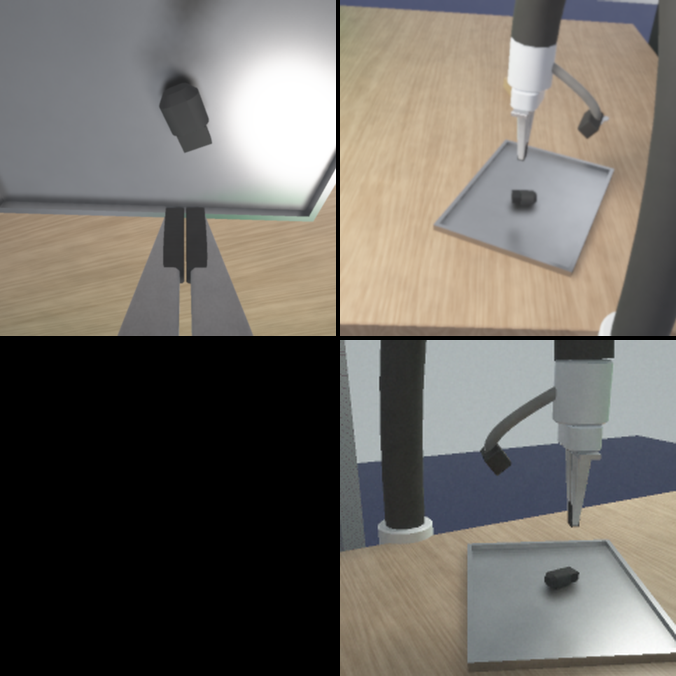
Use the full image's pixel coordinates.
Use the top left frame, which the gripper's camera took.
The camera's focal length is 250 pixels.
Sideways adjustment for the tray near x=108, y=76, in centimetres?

Left 4.8 cm.

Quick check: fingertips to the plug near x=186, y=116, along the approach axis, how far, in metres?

0.065 m.

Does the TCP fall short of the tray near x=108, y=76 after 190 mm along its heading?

No.

